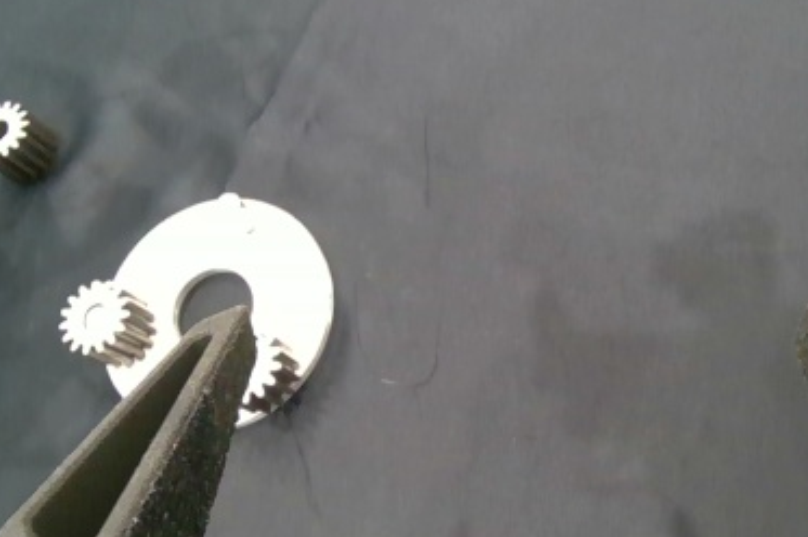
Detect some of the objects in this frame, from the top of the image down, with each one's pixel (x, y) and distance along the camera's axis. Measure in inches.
- white ring plate: [282, 265], 15.7 in
- small white gear: [100, 321], 14.9 in
- small white gear: [276, 375], 14.7 in

